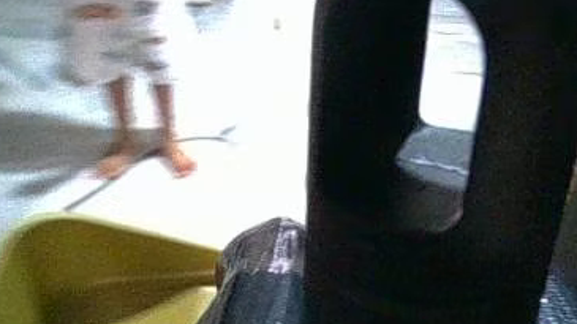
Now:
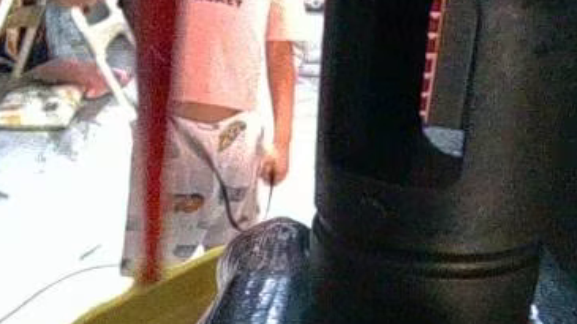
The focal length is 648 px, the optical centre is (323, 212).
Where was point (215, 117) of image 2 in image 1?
hidden
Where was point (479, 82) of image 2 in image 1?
on the gripper
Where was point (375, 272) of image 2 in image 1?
on the gripper
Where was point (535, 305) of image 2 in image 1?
on the gripper
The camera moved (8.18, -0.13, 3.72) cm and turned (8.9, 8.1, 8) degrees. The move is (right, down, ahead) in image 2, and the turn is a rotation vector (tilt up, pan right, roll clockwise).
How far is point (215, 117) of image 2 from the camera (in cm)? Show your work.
Match in image 1: hidden, so can't triangulate
Depth by eye ≈ 98.9 cm
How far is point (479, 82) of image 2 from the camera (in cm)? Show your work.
Match in image 1: it moves with the camera, so can't triangulate
Depth by eye ≈ 6.0 cm
